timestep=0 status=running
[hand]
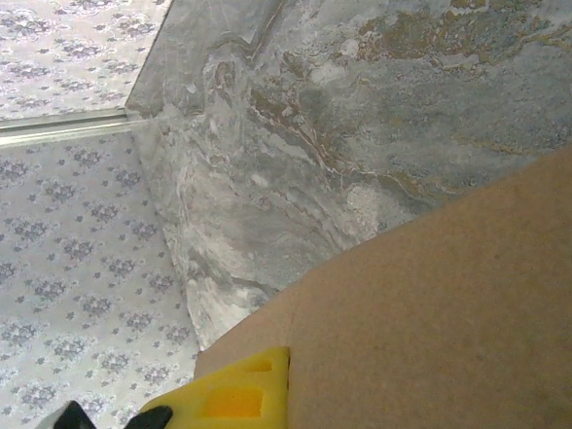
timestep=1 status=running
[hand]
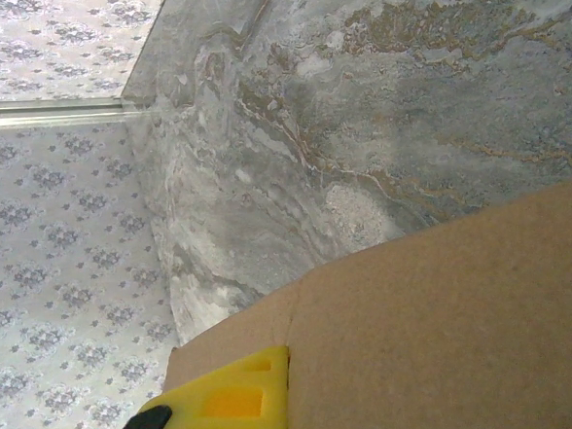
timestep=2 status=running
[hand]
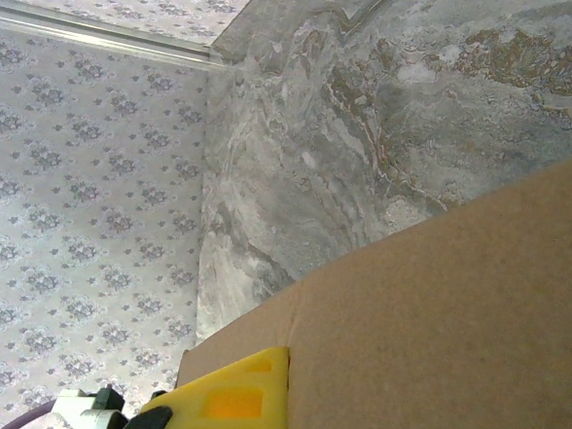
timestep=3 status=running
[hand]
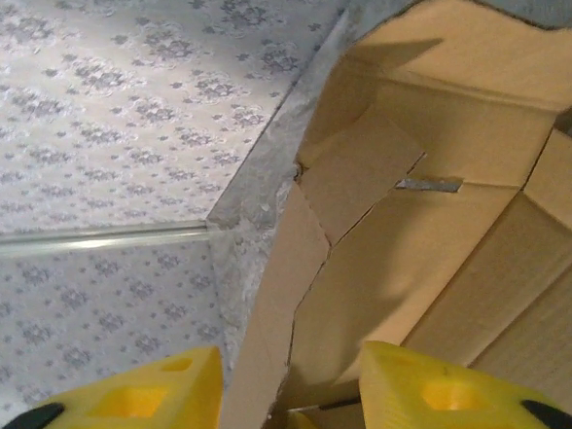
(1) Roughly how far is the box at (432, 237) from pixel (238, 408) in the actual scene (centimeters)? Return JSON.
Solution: {"estimate_cm": 19.0}
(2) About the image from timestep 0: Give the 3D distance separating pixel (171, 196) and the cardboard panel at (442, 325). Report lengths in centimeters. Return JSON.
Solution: {"estimate_cm": 66.6}
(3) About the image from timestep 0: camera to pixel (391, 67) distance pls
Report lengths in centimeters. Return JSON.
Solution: {"estimate_cm": 25.2}
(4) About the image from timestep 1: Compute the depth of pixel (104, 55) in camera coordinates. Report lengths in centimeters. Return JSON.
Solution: {"estimate_cm": 60.0}
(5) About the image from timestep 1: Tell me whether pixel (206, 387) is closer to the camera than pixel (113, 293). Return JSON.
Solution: {"estimate": true}
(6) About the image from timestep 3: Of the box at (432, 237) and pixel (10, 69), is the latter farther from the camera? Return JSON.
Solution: {"estimate": true}
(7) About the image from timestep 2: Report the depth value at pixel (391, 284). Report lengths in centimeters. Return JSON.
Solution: {"estimate_cm": 8.3}
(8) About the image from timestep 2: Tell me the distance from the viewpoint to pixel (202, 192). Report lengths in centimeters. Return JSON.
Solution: {"estimate_cm": 79.5}
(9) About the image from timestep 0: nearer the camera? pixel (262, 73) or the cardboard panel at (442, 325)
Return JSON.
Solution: {"estimate": "cardboard panel at (442, 325)"}
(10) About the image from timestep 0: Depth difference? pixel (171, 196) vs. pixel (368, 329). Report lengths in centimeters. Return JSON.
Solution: {"estimate_cm": 61.0}
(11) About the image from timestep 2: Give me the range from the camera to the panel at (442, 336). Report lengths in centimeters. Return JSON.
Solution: {"estimate_cm": 6.6}
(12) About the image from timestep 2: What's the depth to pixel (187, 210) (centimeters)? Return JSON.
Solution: {"estimate_cm": 81.8}
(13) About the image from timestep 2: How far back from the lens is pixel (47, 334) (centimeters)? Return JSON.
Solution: {"estimate_cm": 71.2}
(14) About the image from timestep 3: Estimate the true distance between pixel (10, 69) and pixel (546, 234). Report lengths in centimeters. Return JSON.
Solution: {"estimate_cm": 48.8}
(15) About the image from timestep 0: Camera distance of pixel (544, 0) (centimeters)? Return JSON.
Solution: {"estimate_cm": 17.6}
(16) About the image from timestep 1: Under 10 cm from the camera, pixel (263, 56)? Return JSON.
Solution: {"estimate": false}
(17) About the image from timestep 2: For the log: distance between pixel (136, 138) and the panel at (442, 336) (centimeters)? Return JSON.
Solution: {"estimate_cm": 79.2}
